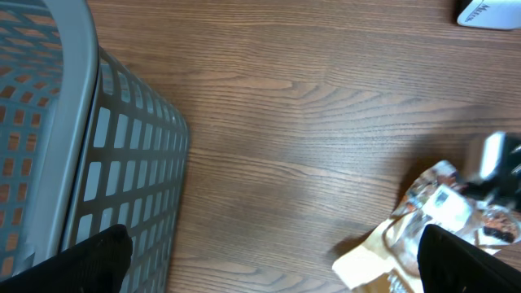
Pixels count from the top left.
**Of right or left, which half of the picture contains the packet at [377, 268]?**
Right.

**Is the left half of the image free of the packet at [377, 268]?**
Yes.

